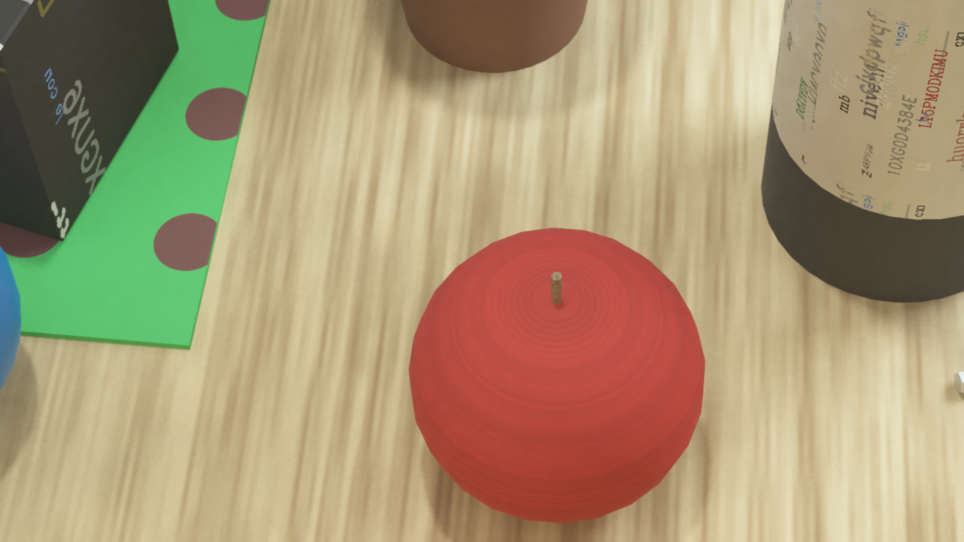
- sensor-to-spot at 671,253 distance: 611mm
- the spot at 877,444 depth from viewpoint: 574mm
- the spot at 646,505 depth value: 566mm
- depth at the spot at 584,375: 513mm
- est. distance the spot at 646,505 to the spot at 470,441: 67mm
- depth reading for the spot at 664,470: 535mm
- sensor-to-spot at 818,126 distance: 557mm
